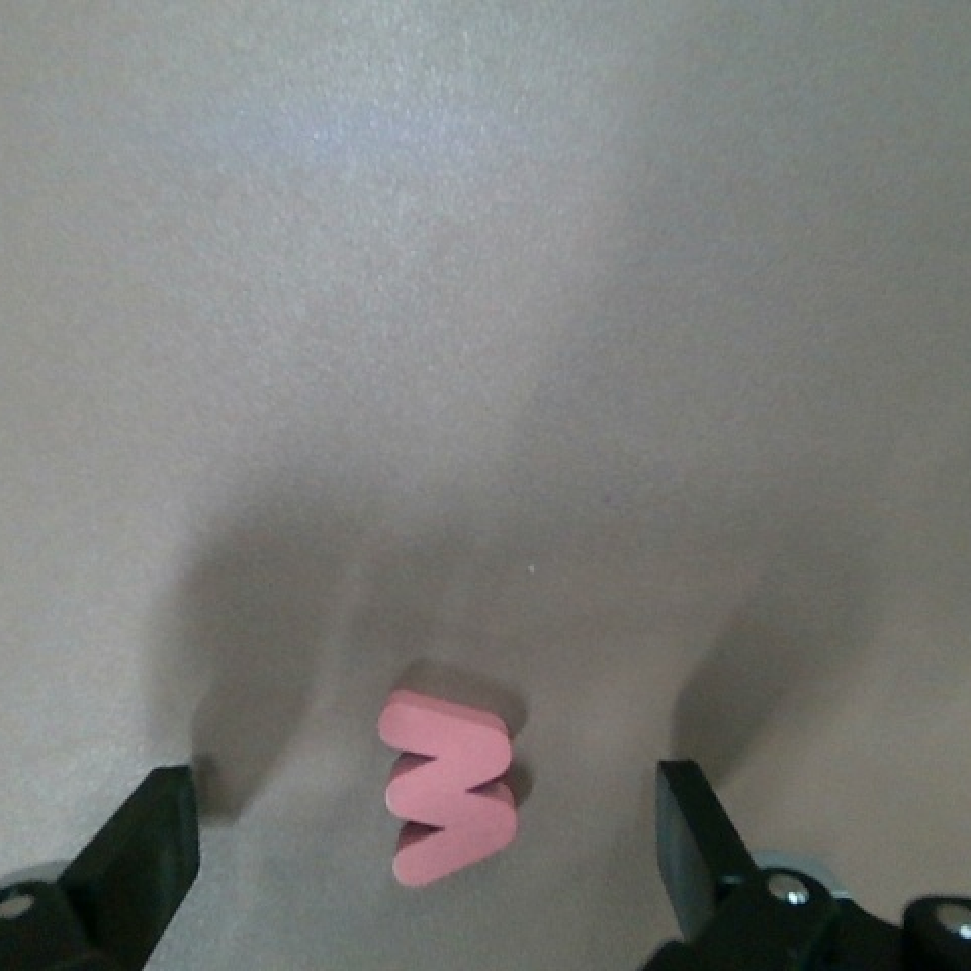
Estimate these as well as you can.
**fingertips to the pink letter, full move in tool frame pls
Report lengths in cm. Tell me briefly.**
Roughly 0.6 cm right, 1.4 cm up and 1.8 cm back.

